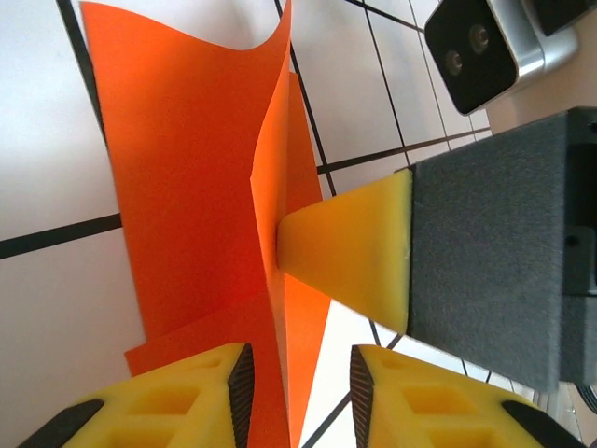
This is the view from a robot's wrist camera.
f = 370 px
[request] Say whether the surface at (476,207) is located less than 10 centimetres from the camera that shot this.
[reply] yes
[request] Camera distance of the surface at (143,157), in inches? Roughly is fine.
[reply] 4 inches
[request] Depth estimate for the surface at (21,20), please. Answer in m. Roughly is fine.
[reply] 0.09 metres
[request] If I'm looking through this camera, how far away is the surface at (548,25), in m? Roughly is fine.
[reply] 0.11 metres
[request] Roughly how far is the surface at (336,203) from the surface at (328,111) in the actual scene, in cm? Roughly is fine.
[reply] 12 centimetres
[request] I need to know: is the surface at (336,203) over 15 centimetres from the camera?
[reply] no
